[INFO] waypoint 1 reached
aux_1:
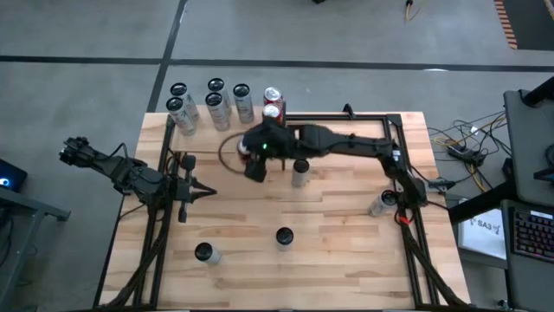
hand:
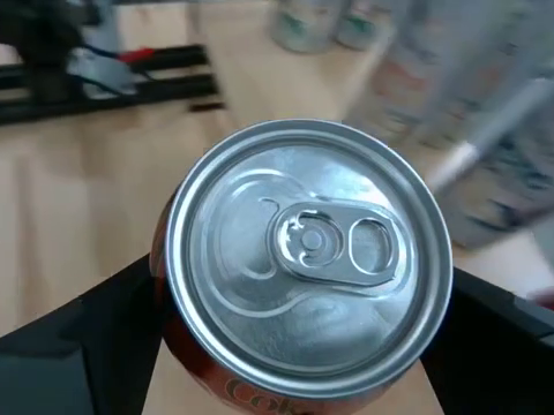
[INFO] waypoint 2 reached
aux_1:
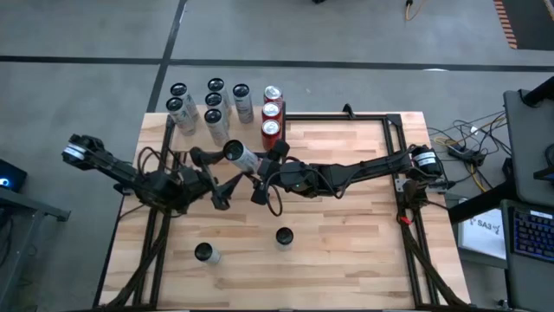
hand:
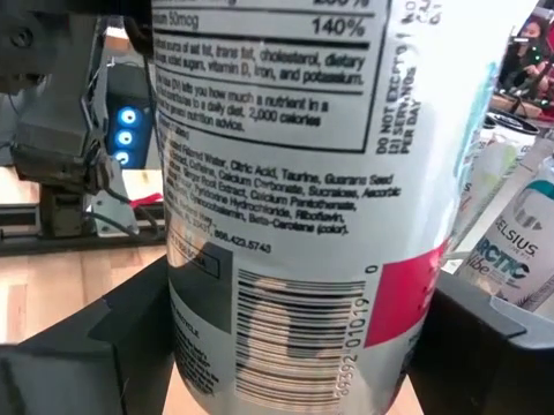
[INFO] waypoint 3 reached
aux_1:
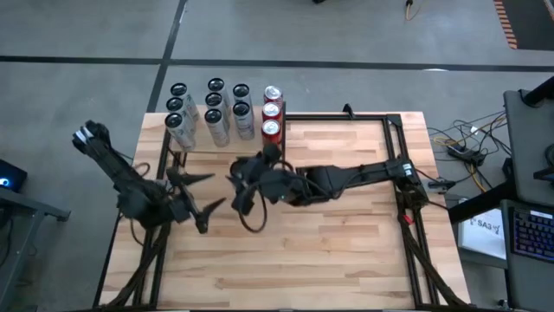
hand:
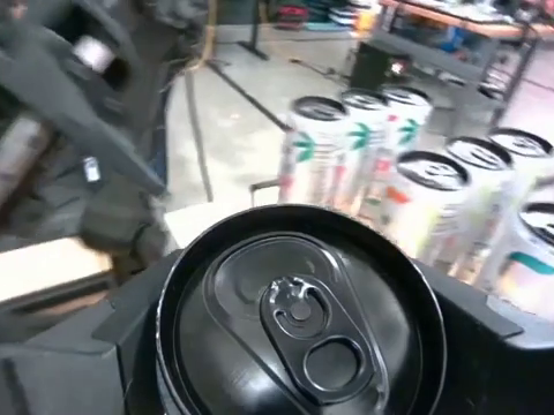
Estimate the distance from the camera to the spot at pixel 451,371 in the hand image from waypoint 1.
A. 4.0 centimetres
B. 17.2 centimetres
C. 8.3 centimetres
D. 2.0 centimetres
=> C
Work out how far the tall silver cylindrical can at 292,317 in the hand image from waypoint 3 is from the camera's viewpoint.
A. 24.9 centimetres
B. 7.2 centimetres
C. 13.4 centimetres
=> B
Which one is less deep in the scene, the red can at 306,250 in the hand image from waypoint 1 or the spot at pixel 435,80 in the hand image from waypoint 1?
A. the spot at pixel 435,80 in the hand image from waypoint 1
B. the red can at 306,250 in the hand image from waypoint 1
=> B
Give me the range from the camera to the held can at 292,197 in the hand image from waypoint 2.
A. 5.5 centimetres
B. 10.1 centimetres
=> A
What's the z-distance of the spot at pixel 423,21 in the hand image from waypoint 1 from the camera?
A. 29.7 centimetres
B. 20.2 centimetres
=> B
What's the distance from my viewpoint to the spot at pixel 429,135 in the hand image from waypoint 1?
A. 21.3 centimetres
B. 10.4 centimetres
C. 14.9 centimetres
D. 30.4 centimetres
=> D
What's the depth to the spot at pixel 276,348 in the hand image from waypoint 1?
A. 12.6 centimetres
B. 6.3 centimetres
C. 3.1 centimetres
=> B
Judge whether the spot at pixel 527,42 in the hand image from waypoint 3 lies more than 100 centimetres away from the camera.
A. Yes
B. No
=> A
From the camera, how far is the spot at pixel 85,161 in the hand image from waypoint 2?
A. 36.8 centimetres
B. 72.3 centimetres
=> A
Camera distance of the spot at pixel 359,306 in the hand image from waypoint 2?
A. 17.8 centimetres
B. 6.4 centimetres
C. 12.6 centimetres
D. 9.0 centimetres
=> B
